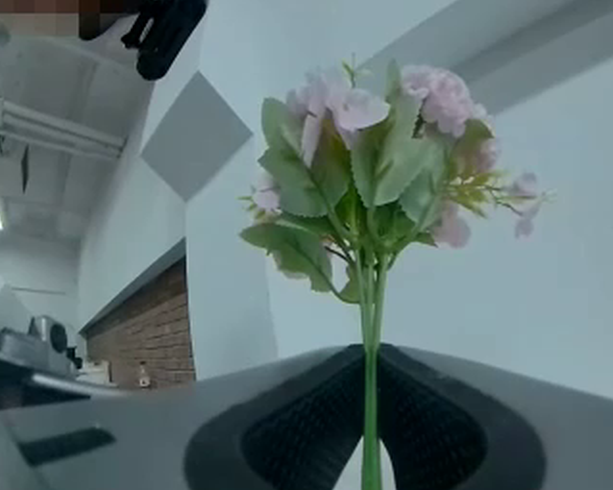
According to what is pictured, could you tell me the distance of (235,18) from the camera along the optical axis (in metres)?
0.755

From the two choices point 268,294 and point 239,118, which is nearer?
point 268,294

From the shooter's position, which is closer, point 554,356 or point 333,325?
point 554,356

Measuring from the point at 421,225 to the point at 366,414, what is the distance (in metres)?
0.079

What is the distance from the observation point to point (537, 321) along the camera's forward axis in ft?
1.191

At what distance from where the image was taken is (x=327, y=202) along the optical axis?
12.2 cm

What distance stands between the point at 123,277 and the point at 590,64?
2229 mm

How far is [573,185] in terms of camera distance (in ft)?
1.073

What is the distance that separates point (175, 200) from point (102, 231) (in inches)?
78.85

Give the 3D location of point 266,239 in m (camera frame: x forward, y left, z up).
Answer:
(0.146, 0.020, 0.003)

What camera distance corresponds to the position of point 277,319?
54.6 centimetres

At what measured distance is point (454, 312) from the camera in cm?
46.9

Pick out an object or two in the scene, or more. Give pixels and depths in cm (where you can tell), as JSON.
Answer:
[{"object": "flowers", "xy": [375, 171], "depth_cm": 11.3}, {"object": "stem", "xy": [369, 450]}]

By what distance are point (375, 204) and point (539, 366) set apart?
1.507 ft

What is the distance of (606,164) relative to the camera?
286 mm

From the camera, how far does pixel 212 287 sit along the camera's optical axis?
28.57 inches

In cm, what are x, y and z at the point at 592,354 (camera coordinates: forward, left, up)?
(29.3, -40.9, -18.3)

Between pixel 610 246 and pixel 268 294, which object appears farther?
pixel 268 294
